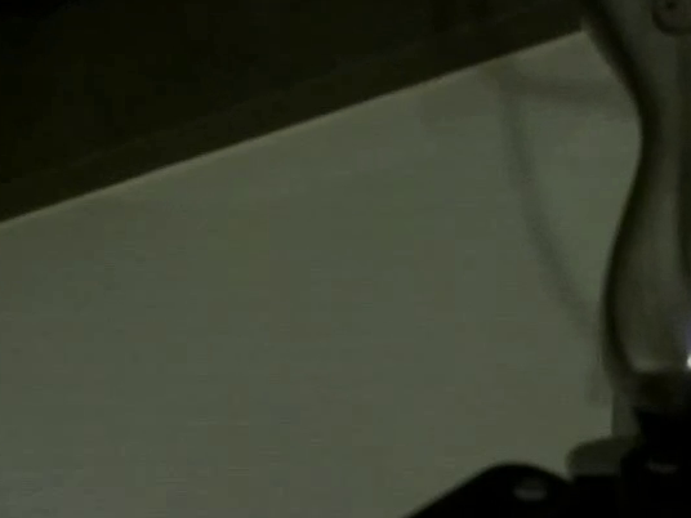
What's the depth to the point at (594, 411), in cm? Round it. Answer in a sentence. The point at (594, 411) sits 27 cm from the camera.
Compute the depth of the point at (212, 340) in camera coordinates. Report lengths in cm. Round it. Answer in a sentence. The camera's distance to the point at (212, 340) comes out to 33 cm.
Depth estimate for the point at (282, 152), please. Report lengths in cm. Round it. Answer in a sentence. The estimated depth of the point at (282, 152) from the camera is 33 cm.
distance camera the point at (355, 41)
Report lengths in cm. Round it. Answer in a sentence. From the lens, the point at (355, 41) is about 32 cm away.
